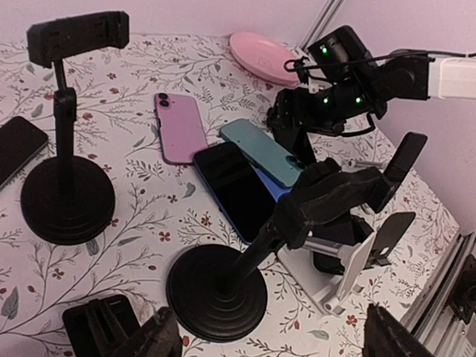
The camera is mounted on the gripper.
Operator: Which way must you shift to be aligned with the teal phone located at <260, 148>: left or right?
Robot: left
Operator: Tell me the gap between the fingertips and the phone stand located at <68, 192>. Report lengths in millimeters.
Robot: 287
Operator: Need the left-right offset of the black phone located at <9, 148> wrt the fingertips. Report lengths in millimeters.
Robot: left: 313
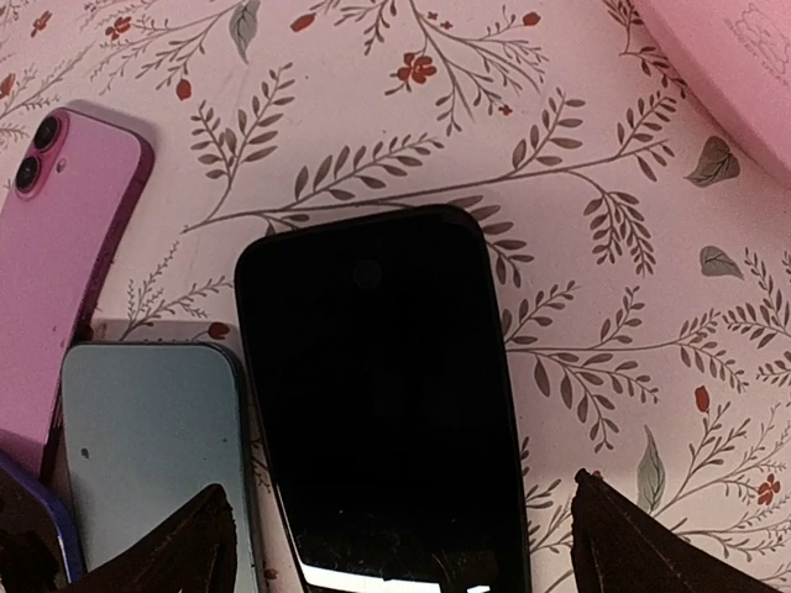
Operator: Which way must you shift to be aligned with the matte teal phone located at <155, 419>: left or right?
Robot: left
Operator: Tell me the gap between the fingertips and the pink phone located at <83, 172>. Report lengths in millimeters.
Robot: 154
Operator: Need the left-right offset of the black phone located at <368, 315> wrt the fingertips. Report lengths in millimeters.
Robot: left: 9
